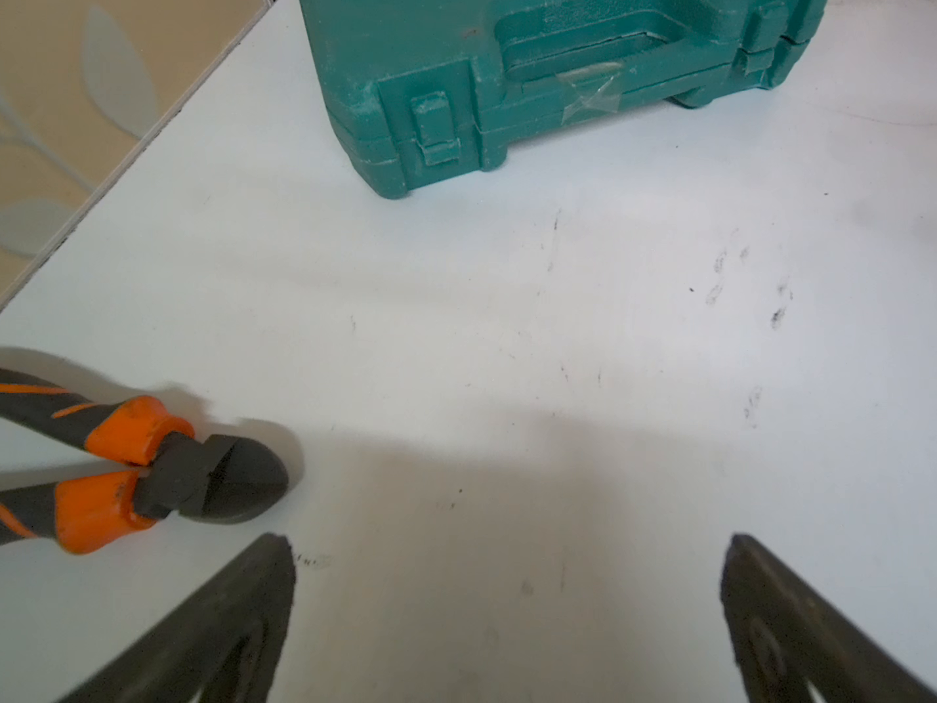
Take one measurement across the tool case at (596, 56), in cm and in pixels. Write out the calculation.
Physical span ~ 23.5 cm
Endpoints: (313, 56), (798, 56)
Span in the image = 798 - 313 = 485 px
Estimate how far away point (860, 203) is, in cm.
20.0
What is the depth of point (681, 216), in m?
0.198
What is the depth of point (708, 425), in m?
0.150
